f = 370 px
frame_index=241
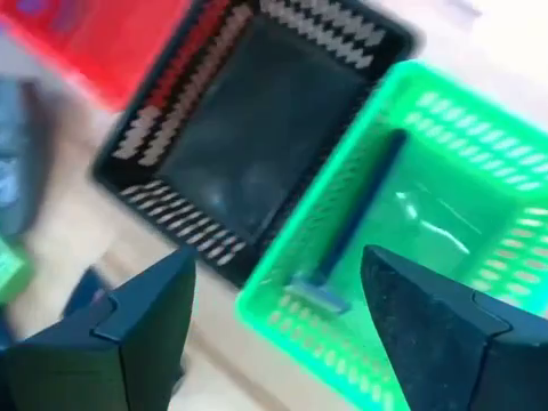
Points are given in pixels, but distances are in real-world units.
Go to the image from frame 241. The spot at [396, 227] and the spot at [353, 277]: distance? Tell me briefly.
Roughly 4.1cm.
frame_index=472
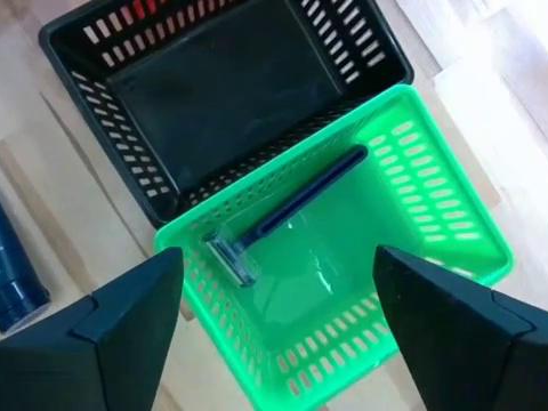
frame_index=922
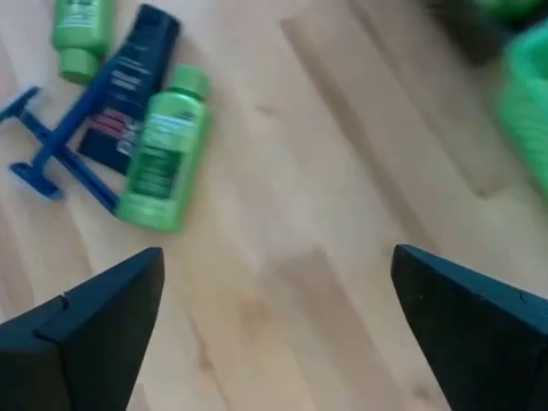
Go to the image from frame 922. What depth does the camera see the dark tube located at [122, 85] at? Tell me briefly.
About 23.0cm.
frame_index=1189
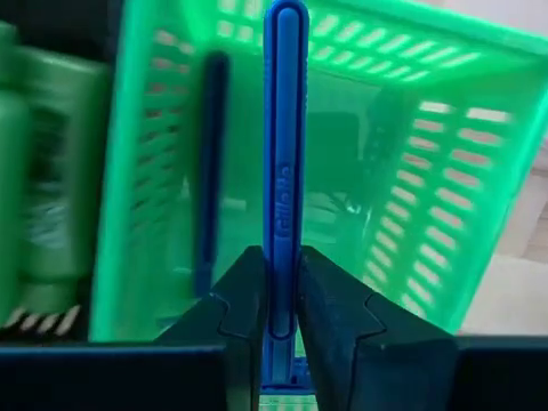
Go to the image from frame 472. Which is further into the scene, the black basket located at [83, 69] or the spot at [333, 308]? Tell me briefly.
the spot at [333, 308]
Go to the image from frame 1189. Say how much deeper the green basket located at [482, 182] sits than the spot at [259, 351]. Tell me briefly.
Approximately 4.4cm.
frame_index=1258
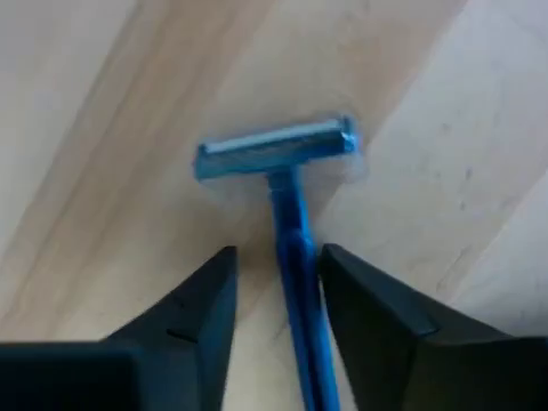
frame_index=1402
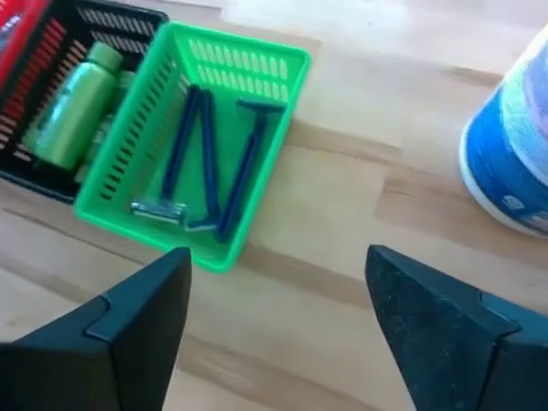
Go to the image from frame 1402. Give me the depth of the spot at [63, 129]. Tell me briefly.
Looks like 26.6cm.
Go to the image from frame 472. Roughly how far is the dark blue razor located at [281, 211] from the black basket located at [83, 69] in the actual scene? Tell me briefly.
13.6cm
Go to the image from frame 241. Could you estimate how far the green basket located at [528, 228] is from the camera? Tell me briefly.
The green basket located at [528, 228] sits about 21.4cm away.
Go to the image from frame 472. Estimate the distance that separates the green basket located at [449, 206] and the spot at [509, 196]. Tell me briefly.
They're about 8.2cm apart.
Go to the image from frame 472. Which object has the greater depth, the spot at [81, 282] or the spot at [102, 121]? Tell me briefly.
It would be the spot at [81, 282].
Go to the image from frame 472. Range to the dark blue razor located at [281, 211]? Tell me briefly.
Estimated at 22.9cm.
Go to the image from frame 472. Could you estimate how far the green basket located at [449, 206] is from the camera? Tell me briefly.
Roughly 21.5cm.
